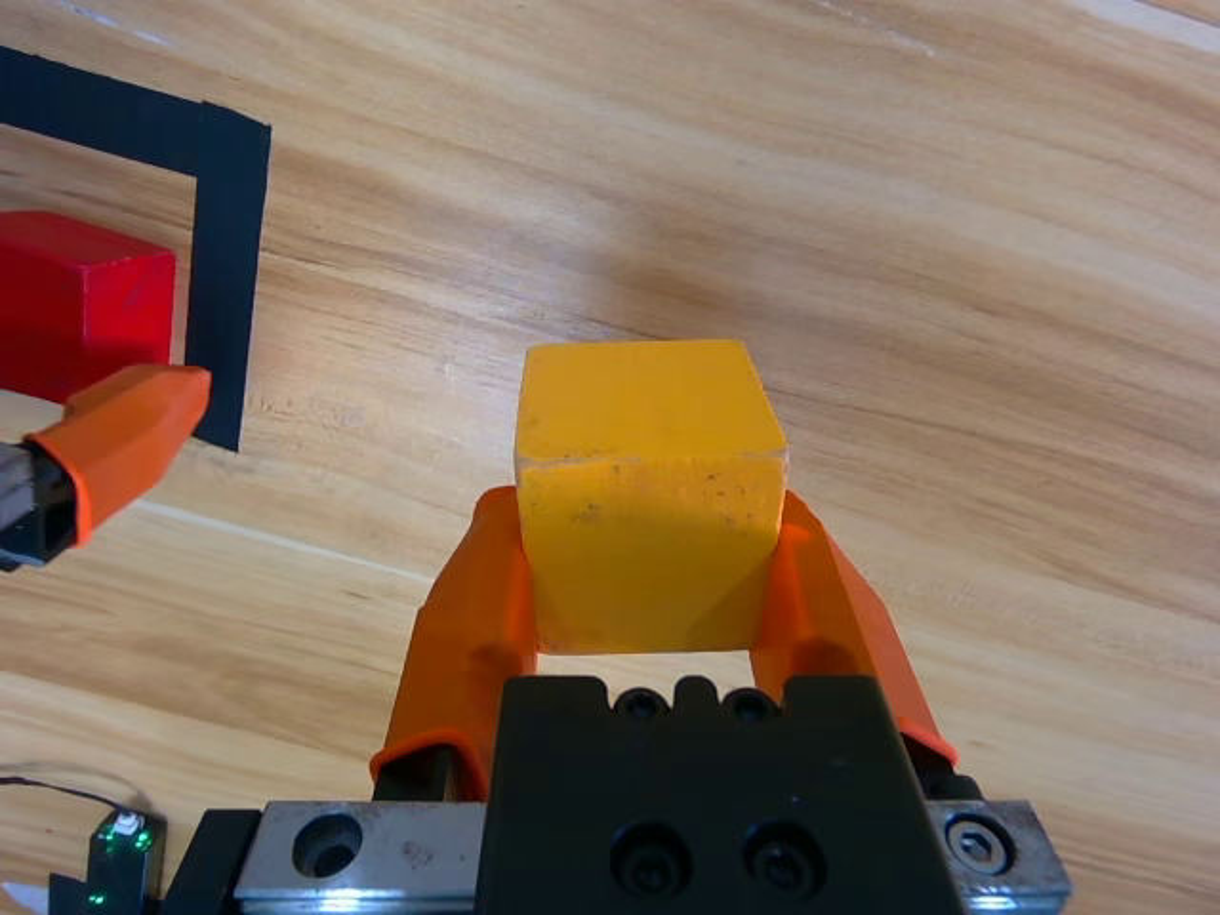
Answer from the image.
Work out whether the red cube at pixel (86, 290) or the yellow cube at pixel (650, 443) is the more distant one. The red cube, it's more distant.
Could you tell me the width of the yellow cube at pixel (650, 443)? 39 millimetres
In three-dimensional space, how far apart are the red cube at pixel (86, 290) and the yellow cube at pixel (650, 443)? Estimated: 165 millimetres.
